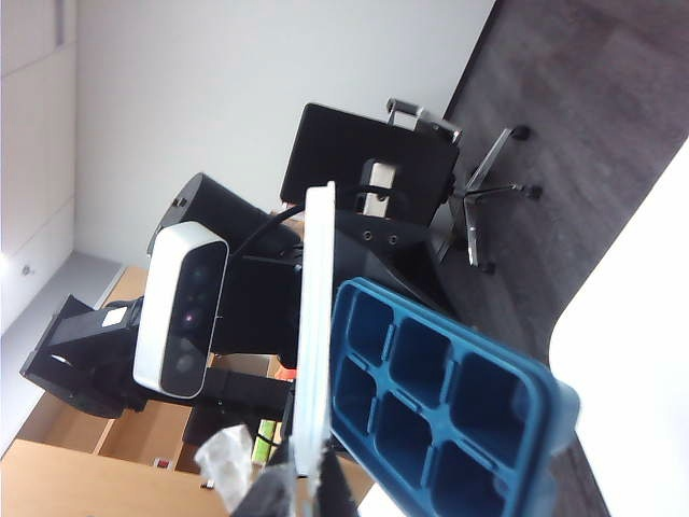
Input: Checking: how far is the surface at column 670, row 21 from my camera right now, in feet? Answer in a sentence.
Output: From the viewpoint of this photo, the surface at column 670, row 21 is 4.9 feet away.
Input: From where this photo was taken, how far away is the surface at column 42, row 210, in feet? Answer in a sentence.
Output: By my estimate, the surface at column 42, row 210 is 11.1 feet from the camera.
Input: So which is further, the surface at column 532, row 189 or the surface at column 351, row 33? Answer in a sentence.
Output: Checking the surface at column 532, row 189 against the surface at column 351, row 33, the farther from the camera turns out to be the surface at column 351, row 33.
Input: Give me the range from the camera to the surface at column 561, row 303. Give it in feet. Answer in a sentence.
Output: Measured from the camera, the surface at column 561, row 303 is 5.4 feet away.
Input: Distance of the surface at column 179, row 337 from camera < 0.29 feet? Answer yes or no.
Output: No
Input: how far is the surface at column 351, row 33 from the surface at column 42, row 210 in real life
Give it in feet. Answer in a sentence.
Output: From the surface at column 42, row 210 to the surface at column 351, row 33 it is 7.9 feet.
